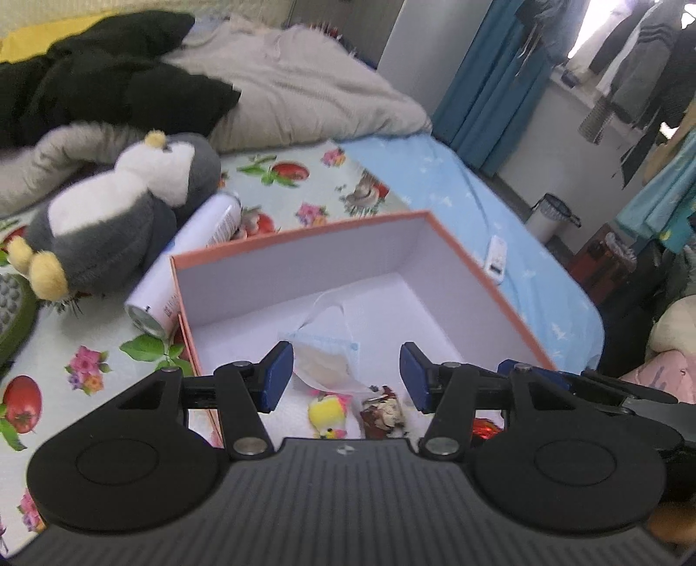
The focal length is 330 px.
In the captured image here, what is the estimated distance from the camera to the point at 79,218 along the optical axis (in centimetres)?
25.1

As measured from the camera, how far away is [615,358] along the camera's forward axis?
109.7 cm

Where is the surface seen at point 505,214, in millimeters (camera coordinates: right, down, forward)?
(390, -146, 730)

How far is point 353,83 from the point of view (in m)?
0.802

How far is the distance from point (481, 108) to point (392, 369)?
2.180 metres

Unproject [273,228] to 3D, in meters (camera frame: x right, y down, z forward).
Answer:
(-0.108, -0.065, 0.467)

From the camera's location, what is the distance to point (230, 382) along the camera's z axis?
0.088 metres

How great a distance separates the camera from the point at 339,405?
245 millimetres

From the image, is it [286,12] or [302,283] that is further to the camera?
[286,12]

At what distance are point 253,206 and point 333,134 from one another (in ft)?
0.959

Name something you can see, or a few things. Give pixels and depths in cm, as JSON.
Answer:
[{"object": "blue face mask", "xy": [324, 351], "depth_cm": 35.3}, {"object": "small yellow plush", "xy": [329, 414], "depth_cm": 23.9}, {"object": "white spray can", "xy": [185, 237], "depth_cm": 34.6}, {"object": "red snack packet", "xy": [383, 412], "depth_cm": 29.2}, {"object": "orange-rimmed white box", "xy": [305, 233], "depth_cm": 31.9}]

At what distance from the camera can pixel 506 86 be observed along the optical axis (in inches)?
66.69

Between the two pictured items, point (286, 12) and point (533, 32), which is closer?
point (533, 32)

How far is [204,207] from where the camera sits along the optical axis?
38.7 cm

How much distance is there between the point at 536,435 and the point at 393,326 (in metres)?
0.361

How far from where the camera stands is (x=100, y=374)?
262mm

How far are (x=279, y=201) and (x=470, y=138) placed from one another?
79.00 inches

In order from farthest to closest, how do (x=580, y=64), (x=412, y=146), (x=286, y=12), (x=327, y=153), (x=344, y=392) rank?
(x=286, y=12)
(x=580, y=64)
(x=412, y=146)
(x=327, y=153)
(x=344, y=392)
